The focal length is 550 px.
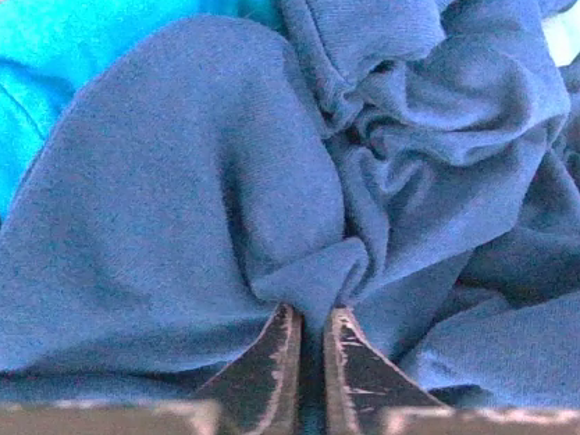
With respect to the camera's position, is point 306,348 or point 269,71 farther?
point 269,71

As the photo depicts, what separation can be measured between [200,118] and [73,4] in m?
0.04

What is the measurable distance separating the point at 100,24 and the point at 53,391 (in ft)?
0.29

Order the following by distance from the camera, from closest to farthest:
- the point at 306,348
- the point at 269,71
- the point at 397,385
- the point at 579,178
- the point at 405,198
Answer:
the point at 397,385, the point at 306,348, the point at 269,71, the point at 405,198, the point at 579,178

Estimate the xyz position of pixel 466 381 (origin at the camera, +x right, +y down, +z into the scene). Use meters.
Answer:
(0.046, 0.043, 0.136)

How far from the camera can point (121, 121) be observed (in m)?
0.12

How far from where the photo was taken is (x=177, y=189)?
0.12m

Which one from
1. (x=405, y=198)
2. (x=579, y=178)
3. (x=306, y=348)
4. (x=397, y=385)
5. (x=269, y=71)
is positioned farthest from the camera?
(x=579, y=178)

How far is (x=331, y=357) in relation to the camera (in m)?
0.10

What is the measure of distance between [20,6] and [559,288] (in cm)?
16.3

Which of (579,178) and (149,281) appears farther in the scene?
(579,178)

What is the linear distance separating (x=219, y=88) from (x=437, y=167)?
0.07m

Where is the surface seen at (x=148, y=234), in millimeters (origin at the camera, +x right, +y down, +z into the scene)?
(-33, 4, 125)

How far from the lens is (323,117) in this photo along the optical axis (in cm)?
14.0

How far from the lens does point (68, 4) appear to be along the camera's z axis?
125 mm

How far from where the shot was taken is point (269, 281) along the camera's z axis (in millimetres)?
130

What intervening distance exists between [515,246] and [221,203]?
9.4 cm

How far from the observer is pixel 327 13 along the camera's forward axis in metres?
0.13

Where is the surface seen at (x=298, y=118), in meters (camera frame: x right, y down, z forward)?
(0.002, -0.024, 0.131)

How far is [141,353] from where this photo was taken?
133 mm

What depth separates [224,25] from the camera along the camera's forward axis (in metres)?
0.12

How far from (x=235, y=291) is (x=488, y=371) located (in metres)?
0.07

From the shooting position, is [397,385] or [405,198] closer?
[397,385]
